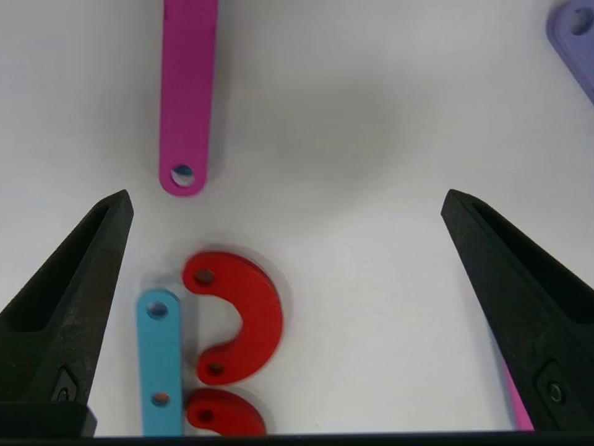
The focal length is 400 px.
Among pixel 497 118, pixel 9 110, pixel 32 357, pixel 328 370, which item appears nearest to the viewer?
pixel 32 357

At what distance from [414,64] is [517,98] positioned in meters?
0.049

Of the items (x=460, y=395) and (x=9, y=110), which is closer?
(x=9, y=110)

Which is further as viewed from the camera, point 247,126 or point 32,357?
point 247,126

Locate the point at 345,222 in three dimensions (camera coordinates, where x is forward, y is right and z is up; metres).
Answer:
(0.188, 0.022, 0.000)

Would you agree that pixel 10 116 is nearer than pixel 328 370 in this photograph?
Yes

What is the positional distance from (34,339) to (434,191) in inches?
6.58

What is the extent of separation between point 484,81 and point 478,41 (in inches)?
0.65

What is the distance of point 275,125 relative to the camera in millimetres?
171

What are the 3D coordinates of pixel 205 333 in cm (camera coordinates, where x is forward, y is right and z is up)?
(19.7, -4.6, -5.5)

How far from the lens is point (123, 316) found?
0.190 m

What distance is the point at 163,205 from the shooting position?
0.576ft

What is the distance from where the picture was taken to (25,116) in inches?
6.21

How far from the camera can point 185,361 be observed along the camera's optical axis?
20.1 cm

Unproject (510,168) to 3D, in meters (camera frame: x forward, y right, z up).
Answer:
(0.190, 0.097, 0.025)

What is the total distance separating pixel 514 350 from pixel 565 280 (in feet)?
0.062

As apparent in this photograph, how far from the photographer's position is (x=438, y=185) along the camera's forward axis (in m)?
0.188

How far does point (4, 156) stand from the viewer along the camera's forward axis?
161 millimetres

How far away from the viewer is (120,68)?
15.7cm

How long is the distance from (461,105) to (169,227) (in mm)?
140

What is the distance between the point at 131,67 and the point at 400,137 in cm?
11.8

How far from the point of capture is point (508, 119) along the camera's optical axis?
183 mm

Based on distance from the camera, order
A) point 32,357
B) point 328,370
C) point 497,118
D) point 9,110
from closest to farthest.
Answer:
1. point 32,357
2. point 9,110
3. point 497,118
4. point 328,370
